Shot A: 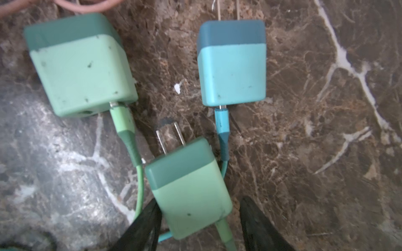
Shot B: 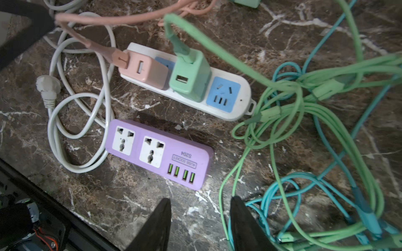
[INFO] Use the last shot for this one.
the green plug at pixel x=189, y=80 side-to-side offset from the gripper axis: 9 millimetres to the left
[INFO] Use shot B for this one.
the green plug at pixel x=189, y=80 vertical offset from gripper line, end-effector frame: 62 millimetres up
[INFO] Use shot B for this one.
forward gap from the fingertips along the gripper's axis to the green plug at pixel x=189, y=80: 74 millimetres
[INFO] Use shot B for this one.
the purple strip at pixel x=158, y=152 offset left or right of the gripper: 54 millimetres to the left
